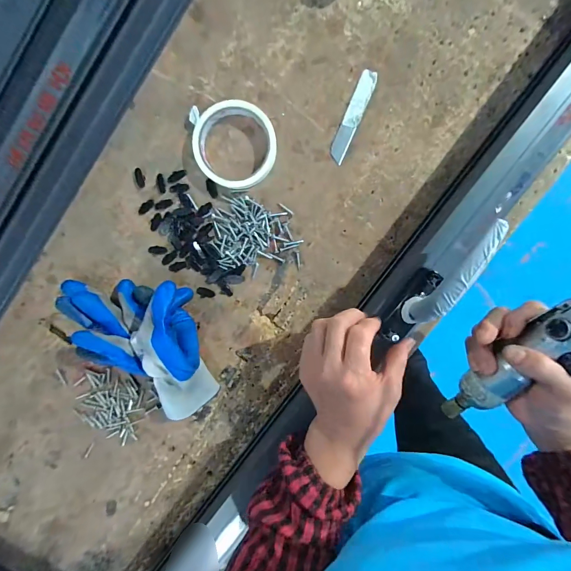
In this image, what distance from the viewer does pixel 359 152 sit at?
382 millimetres

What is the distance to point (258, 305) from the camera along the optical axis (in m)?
0.41

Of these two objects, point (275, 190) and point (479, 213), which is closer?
point (479, 213)

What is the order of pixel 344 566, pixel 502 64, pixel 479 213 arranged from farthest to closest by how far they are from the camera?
pixel 502 64 > pixel 479 213 > pixel 344 566

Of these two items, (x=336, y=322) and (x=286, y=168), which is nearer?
(x=336, y=322)

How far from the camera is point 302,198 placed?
15.36 inches

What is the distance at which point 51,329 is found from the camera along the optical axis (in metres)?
0.41

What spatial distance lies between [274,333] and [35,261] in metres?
0.32

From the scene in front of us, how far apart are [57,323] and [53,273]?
0.07 metres

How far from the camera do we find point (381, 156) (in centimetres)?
38.3

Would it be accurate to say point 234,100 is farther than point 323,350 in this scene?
Yes

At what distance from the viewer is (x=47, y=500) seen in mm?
458

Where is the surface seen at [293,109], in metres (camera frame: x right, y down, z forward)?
(0.010, -0.207, 0.375)

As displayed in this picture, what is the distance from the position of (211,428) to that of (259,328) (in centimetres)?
15.6

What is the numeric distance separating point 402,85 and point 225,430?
490mm

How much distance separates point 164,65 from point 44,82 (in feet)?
0.41

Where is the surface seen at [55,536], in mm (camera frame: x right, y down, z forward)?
(-334, 365, 464)

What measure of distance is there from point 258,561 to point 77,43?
0.52 meters

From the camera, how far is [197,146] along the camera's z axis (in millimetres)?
365

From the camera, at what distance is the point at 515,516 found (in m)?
0.34

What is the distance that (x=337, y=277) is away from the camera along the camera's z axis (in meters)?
0.41

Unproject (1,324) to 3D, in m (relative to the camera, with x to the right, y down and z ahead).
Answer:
(-0.369, 0.051, 0.416)

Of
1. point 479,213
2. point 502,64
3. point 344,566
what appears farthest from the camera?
point 502,64
